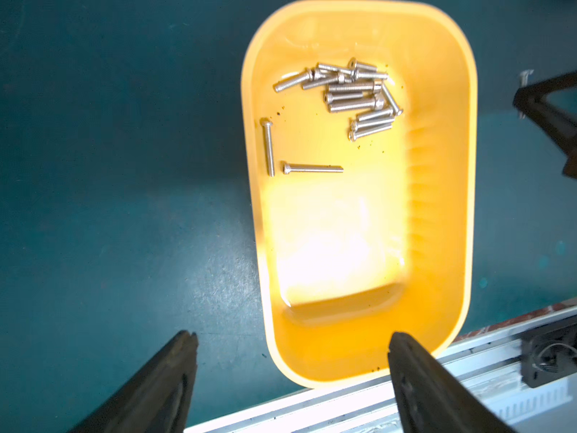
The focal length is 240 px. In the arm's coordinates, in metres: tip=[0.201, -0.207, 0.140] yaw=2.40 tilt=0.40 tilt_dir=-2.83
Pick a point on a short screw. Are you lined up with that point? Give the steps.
Short screw: pixel (368, 103)
Going straight down, the gripper lands at: (273, 279)
Error right in the picture ≈ 0.091 m
Error up in the picture ≈ 0.123 m
Picture right, in the arm's axes = (cos(yaw), sin(yaw)) = (cos(2.40), sin(2.40)) = (-0.737, 0.675)
Picture up, in the arm's axes = (-sin(yaw), cos(yaw)) = (-0.675, -0.737)
Move = error right · picture right + error up · picture up = 0.091 · (-0.737, 0.675) + 0.123 · (-0.675, -0.737) = (-0.150, -0.029) m
New position = tip + move = (0.201, -0.207) + (-0.150, -0.029) = (0.051, -0.236) m
Distance to move = √((-0.150)² + (-0.029)²) = 0.153 m
Lined up (within 0.02 m)? 0.153 ≥ 0.02, so no
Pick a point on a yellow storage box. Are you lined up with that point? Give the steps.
Yellow storage box: pixel (365, 235)
Going straight down, the gripper lands at: (273, 279)
Error right in the picture ≈ 0.097 m
Error up in the picture ≈ 0.011 m
Picture right, in the arm's axes = (cos(yaw), sin(yaw)) = (cos(2.40), sin(2.40)) = (-0.737, 0.675)
Picture up, in the arm's axes = (-sin(yaw), cos(yaw)) = (-0.675, -0.737)
Move = error right · picture right + error up · picture up = 0.097 · (-0.737, 0.675) + 0.011 · (-0.675, -0.737) = (-0.079, 0.057) m
New position = tip + move = (0.201, -0.207) + (-0.079, 0.057) = (0.122, -0.150) m
Distance to move = √((-0.079)² + 0.057²) = 0.097 m
Lined up (within 0.02 m)? 0.097 ≥ 0.02, so no
